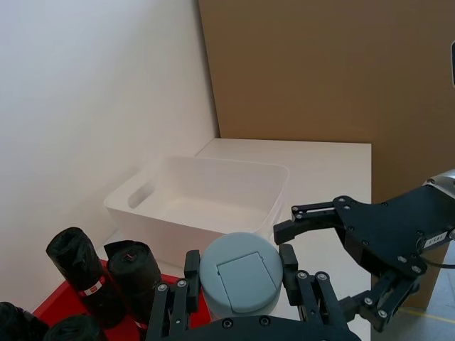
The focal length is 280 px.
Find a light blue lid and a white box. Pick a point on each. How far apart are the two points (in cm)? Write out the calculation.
Light blue lid: pixel (240, 270), depth ≈ 16.6 cm
White box: pixel (178, 207), depth ≈ 63.0 cm
Offset across the image ≈ 12.5 cm
Depth offset = 63.0 - 16.6 = 46.4 cm
Distance = √(offset across the image² + depth offset²) = √(12.5² + 46.4²) = 48.1 cm
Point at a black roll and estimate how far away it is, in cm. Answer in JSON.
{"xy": [70, 250], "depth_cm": 32.3}
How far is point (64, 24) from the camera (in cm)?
46.7
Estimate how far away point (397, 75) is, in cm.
67.7
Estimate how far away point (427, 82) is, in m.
0.659
